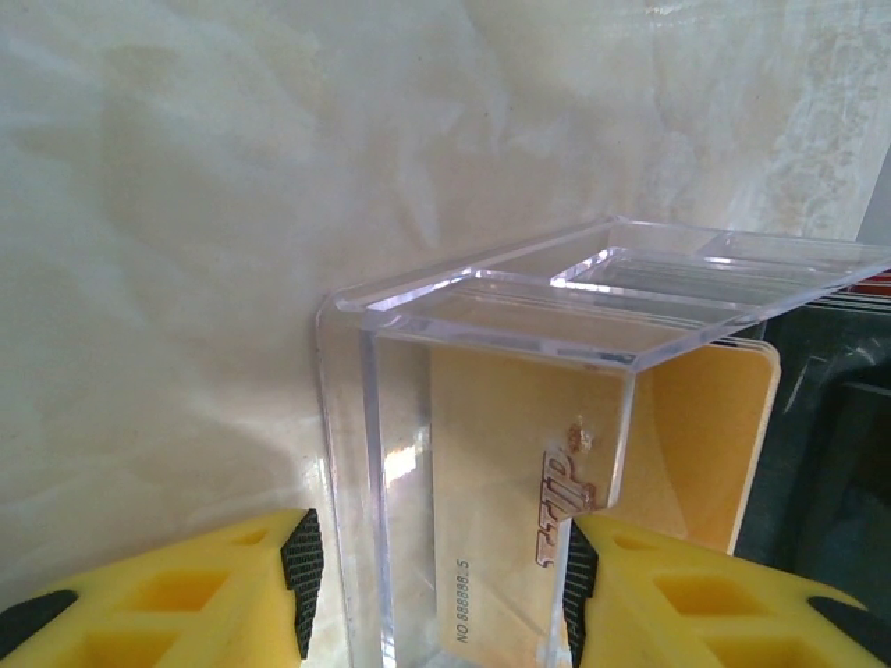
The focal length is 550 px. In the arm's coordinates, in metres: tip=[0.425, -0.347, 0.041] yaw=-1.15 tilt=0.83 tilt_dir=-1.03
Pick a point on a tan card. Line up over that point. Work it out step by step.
Tan card: at (501, 515)
Where the gripper would land: (361, 486)
Gap right in the image ≈ 0.015 m
Gap up in the image ≈ -0.002 m
Image right, in the arm's axes = (cos(yaw), sin(yaw)) = (cos(-1.15), sin(-1.15)) = (0.408, -0.913)
Image up, in the arm's axes = (-sin(yaw), cos(yaw)) = (0.913, 0.408)
Move = gap right * image right + gap up * image up = 0.015 * (0.408, -0.913) + (-0.002) * (0.913, 0.408) = (0.004, -0.015) m
Goal = tip + move = (0.425, -0.347) + (0.004, -0.015) = (0.429, -0.362) m
Distance to move = sqrt(0.004^2 + (-0.015)^2) = 0.016 m
Lined up before moving (within 0.02 m)? 0.016 < 0.02, so yes
